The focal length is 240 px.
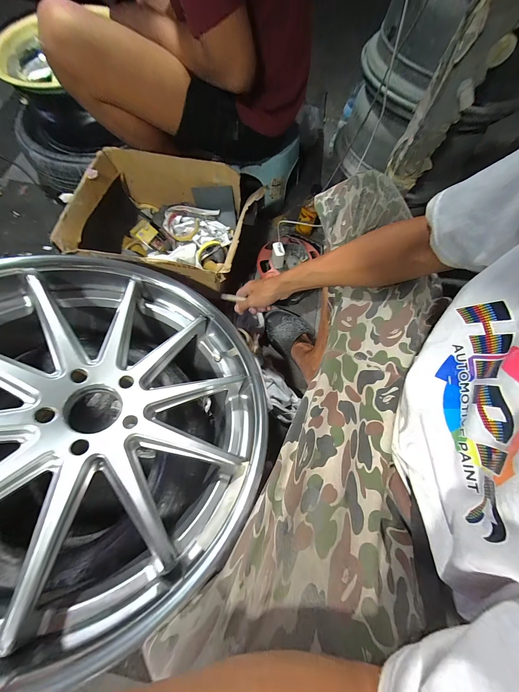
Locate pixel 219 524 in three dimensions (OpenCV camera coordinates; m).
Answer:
(-0.058, 0.260, 0.355)

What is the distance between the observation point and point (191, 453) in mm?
381

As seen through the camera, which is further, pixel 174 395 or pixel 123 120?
pixel 123 120

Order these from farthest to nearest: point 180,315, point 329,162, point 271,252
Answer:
point 329,162
point 271,252
point 180,315

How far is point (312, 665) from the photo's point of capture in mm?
184

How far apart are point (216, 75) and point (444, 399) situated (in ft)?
2.475

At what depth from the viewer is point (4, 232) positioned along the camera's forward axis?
84.1 centimetres

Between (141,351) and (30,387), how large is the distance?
239mm

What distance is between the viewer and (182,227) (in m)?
0.680

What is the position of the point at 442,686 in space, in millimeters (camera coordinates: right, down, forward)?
(109, 204, 146)

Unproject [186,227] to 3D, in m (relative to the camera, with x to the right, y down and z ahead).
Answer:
(-0.201, -0.326, 0.669)

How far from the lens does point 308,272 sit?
433 millimetres

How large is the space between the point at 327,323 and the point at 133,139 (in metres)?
0.653

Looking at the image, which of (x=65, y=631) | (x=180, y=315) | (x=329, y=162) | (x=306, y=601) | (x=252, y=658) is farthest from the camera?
(x=329, y=162)

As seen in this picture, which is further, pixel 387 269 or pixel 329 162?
pixel 329 162

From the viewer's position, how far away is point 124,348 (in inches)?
17.12

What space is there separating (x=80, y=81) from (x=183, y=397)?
64.8 centimetres

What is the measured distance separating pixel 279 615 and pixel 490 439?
10.01 inches

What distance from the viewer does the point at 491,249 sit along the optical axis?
0.239 m

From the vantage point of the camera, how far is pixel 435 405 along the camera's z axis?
29.3 centimetres

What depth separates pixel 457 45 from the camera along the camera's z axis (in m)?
0.355

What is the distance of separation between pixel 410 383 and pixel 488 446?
98mm

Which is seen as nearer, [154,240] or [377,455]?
[377,455]
